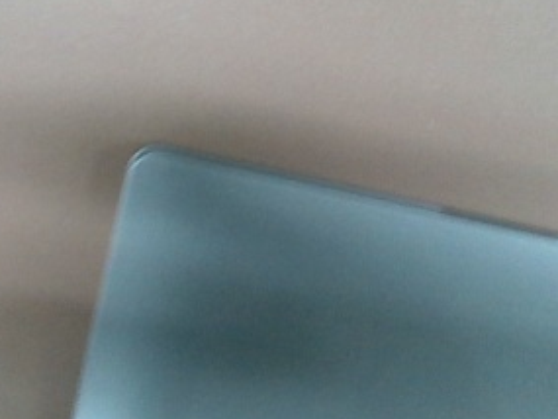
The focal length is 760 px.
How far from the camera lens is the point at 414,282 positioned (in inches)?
12.87

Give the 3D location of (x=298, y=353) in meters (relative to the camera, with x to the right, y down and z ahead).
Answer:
(0.007, 0.060, 0.327)

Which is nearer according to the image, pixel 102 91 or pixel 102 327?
pixel 102 91

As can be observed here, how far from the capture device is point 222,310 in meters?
0.314

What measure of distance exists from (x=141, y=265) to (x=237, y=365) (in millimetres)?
60

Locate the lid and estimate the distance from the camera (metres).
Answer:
(398,376), 0.338 metres

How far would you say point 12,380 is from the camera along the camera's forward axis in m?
0.314

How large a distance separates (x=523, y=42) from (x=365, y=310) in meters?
0.123

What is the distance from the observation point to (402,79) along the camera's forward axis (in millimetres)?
308

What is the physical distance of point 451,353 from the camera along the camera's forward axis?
0.340m

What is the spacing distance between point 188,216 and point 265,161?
38mm

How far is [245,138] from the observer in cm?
30.2

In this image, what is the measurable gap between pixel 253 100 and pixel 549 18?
0.389ft

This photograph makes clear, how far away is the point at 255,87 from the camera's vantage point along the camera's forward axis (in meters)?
0.297

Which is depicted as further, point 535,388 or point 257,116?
point 535,388

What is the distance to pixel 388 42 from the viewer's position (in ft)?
0.991

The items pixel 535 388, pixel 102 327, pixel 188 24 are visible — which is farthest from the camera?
pixel 535 388

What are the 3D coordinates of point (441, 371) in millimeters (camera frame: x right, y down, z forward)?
(67, 68, 341)
